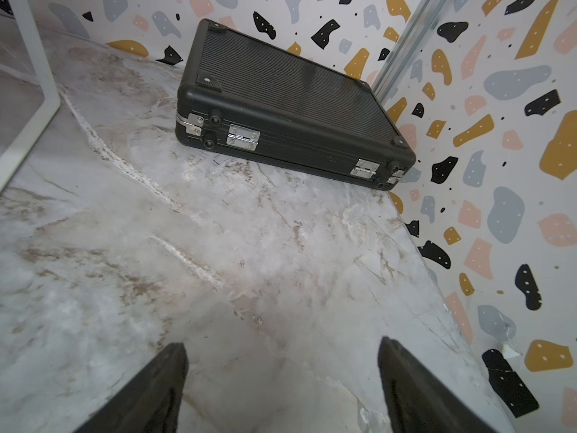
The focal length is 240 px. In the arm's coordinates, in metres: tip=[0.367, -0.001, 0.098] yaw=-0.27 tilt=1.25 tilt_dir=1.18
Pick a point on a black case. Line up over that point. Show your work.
Black case: at (268, 107)
Where the gripper would land: (240, 394)
Gap right in the image ≈ -0.016 m, after correcting for the viewing angle (in raw pixels, the point is right of the landing spot)
Gap up in the image ≈ 0.226 m
Image right, in the arm's axes = (cos(yaw), sin(yaw)) = (cos(-0.27), sin(-0.27)) = (0.964, -0.267)
Image up, in the arm's axes = (-sin(yaw), cos(yaw)) = (0.267, 0.964)
Move = gap right × image right + gap up × image up = -0.016 × (0.964, -0.267) + 0.226 × (0.267, 0.964) = (0.045, 0.222) m
Target = tip + move = (0.367, -0.001) + (0.045, 0.222) = (0.412, 0.221) m
Length of the move = √(0.045² + 0.222²) = 0.227 m
Already lined up (within 0.02 m)? 0.227 ≥ 0.02, so no
